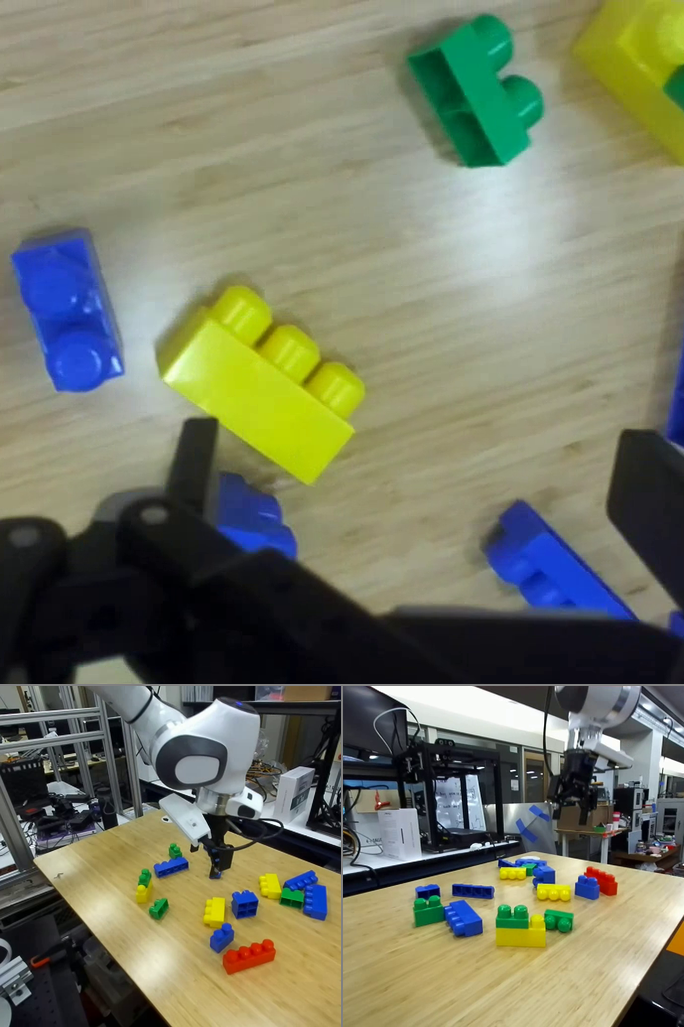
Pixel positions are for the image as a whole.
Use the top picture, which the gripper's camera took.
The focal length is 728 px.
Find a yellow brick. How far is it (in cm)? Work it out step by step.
Position in the image: (259, 391)
Opposite edges: (225, 426), (302, 332)
Size in the image = sqrt((302 - 225)**2 + (426 - 332)**2) = 122 px
Physical size ~ 6.0 cm
Depth = focal length * physical size / size in the image = 728 * 6.0 / 122 = 35.8 cm
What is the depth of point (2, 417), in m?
0.363
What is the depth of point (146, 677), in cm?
11.3
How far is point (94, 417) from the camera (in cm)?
37.4
